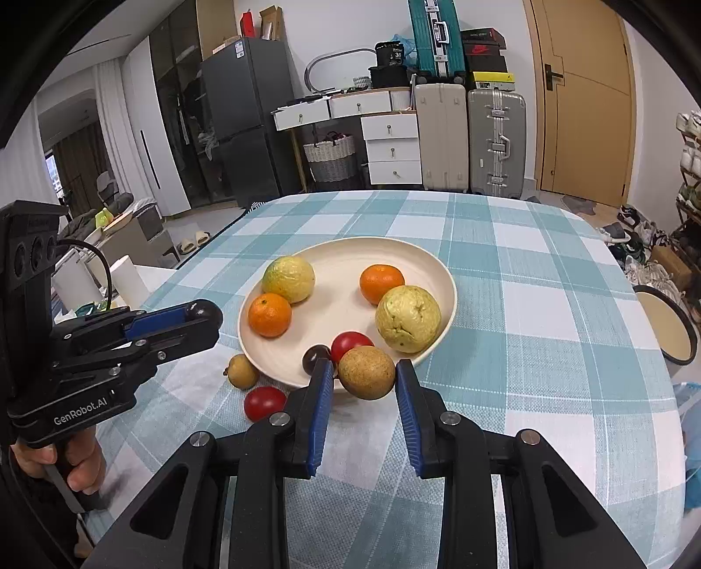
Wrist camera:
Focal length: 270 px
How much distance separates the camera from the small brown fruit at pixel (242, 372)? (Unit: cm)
19.7
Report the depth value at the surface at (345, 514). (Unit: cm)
12.7
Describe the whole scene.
A table with a blue and white checked cloth holds a pale plate of orange, yellowish-green, red and dark round fruits, with two more small fruits lying beside it. One black gripper with blue-sided fingers holds a brown fruit near the plate, and a hand holds another gripper on the left. Behind the table are a dark fridge, white drawers, stacked suitcases, a wooden door and shoes on the right.
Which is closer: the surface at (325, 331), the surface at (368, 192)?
surface at (325, 331)
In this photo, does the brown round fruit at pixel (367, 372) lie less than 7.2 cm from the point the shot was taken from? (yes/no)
no
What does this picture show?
A gripper holds a round brown fruit over the edge of a pale plate of fruit on a checked tablecloth, with a second gripper held by a hand on the left.
